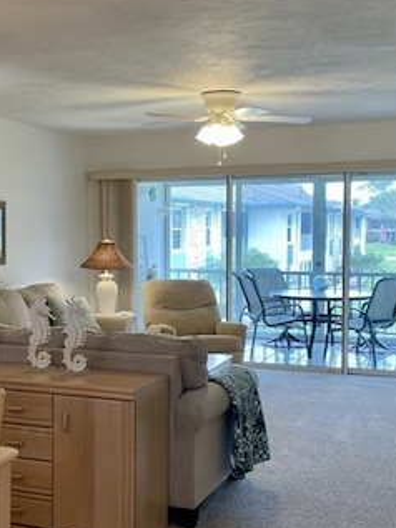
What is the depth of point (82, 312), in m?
3.816
